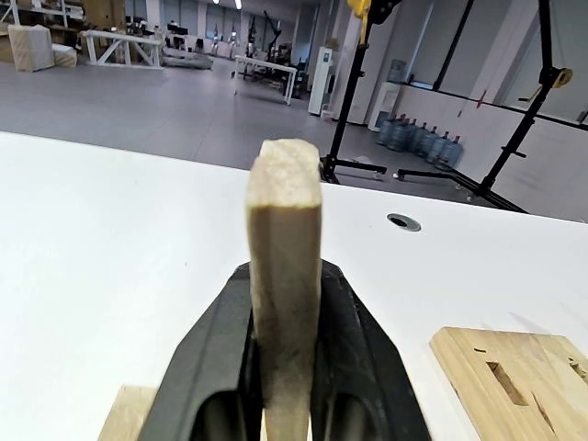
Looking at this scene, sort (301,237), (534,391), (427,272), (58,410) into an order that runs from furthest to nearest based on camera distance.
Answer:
(427,272), (534,391), (58,410), (301,237)

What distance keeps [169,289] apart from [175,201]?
0.168 m

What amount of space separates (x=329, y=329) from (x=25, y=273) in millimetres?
296

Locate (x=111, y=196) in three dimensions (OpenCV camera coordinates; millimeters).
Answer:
(-234, -58, 360)

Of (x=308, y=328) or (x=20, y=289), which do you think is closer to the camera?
(x=308, y=328)

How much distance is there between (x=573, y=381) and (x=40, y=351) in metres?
0.407

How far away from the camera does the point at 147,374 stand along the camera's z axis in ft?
0.626

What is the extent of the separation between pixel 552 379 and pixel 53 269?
0.430m

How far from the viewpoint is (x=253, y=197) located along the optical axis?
5.2cm

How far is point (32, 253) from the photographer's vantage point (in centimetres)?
25.6

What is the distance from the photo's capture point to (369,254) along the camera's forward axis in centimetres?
37.2

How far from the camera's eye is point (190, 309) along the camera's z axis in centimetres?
24.2

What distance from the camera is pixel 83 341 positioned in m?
0.200

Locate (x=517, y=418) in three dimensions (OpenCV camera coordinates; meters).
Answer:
(0.153, 0.121, 0.188)

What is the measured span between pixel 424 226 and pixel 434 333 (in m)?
0.251

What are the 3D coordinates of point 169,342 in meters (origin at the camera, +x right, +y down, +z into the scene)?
(-0.094, 0.077, 0.213)

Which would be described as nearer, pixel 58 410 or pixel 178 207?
pixel 58 410

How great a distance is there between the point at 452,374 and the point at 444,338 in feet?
0.092

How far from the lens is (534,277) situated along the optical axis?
1.343 feet

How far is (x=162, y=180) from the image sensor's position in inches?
16.57

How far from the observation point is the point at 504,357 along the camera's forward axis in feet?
0.752

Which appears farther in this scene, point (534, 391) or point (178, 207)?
point (178, 207)

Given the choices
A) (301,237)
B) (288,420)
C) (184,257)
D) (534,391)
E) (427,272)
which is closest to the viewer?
(301,237)
